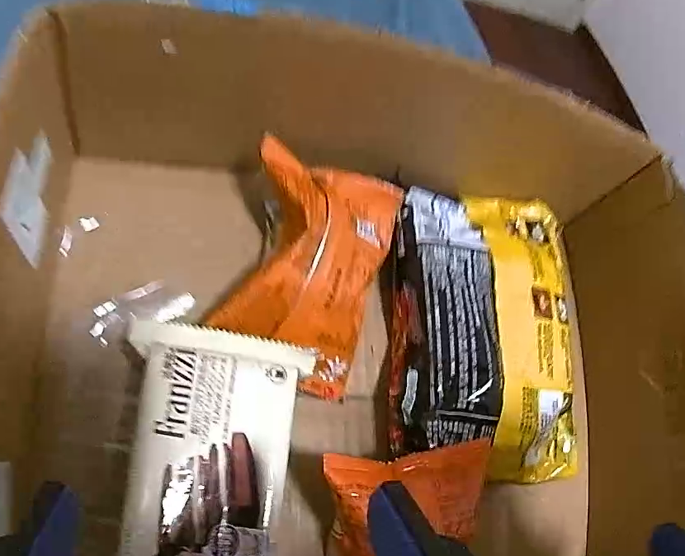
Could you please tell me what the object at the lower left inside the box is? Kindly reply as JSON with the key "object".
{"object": "white Franzzi cookie pack"}
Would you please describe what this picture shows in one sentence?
The picture looks down into an open cardboard box holding several snack packages in orange, white, black and yellow wrappers, with dark gripper tips at the bottom edge.
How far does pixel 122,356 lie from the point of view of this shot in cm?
Somewhere near 21.7 cm.
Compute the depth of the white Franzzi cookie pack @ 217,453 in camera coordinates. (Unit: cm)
That's 19.5 cm.
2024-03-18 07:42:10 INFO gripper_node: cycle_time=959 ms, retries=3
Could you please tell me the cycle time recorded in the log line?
The recorded cycle time is 959 ms.
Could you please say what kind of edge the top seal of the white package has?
The top seal of the white package has a zigzag, serrated edge.
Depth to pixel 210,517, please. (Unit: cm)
The camera is 18.3 cm from pixel 210,517.
